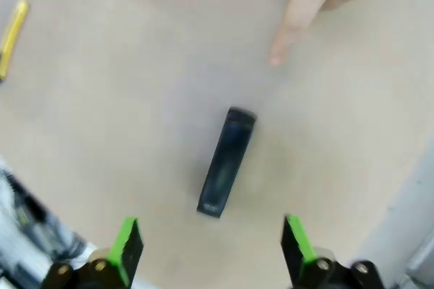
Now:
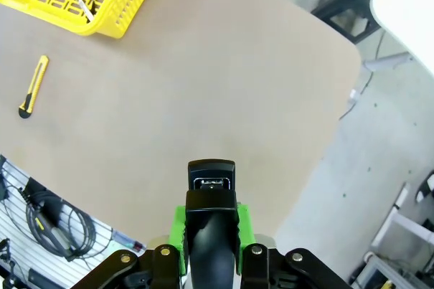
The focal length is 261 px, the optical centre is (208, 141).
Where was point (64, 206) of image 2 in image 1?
hidden
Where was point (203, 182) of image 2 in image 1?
moved
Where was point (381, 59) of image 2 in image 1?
out of view
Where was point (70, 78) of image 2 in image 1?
[50, 28]
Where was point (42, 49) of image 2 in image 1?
out of view
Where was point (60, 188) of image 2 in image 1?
[30, 181]
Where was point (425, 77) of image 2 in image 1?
out of view
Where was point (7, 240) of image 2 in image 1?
out of view
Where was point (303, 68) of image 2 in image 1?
[400, 34]
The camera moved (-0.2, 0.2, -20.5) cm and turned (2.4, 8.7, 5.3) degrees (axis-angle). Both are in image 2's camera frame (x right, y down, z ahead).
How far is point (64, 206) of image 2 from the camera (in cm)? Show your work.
Match in image 1: hidden, so can't triangulate
Depth by eye ≈ 64.8 cm
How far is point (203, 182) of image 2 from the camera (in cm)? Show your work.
Match in image 1: it moved, so can't triangulate
Depth by eye ≈ 15.5 cm
